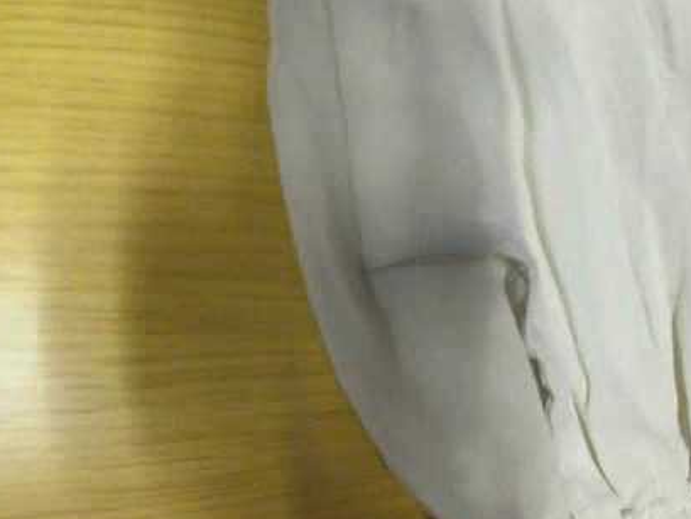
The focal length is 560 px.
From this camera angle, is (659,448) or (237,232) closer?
(237,232)

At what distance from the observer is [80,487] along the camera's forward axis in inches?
3.33

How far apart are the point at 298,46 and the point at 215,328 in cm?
7.0

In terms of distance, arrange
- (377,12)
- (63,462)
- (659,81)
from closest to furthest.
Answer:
(63,462), (377,12), (659,81)

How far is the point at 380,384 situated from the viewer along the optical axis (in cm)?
11.4

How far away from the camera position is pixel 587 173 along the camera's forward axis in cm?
15.0

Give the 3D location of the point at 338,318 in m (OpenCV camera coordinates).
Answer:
(-0.002, 0.014, 0.113)

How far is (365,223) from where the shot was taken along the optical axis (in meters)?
0.116

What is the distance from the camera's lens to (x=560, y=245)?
13.9cm

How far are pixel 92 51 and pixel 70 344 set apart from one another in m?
0.065

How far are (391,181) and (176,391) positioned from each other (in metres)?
0.066

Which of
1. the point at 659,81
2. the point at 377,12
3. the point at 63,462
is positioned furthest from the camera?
the point at 659,81

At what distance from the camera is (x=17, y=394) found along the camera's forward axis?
0.272 ft

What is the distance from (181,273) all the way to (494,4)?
0.119 m

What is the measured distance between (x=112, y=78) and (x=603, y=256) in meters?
0.140

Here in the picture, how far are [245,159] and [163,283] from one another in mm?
33

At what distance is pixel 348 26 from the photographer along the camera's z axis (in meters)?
0.117

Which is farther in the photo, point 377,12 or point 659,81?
point 659,81

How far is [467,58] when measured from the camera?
0.424ft

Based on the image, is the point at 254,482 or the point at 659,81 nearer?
the point at 254,482

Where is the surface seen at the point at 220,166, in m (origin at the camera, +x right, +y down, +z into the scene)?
(-0.026, -0.022, 0.108)

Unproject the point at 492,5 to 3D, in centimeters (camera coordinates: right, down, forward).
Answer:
(3.8, -8.6, 14.0)

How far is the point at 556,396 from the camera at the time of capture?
127mm
